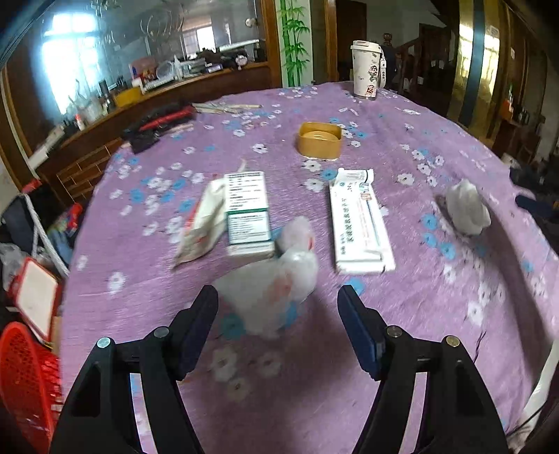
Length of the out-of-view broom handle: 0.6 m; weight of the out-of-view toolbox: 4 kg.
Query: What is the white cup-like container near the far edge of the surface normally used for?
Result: Holding a drink
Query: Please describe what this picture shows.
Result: Two dark gripper fingers extend over a purple cloth-covered surface holding a crumpled white item, pale packets, a yellow rounded object and a white cup-like container, with windows and a shelf of bottles behind.
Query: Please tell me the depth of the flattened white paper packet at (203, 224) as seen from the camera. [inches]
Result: 6.2 inches
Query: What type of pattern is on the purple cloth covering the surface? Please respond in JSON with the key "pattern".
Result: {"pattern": "floral"}
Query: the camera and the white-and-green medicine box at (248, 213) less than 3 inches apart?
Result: No
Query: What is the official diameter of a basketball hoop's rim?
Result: 18 inches (about 46 cm)
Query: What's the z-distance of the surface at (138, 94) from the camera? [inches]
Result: 20.9 inches
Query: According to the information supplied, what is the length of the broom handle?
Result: 0.6 m
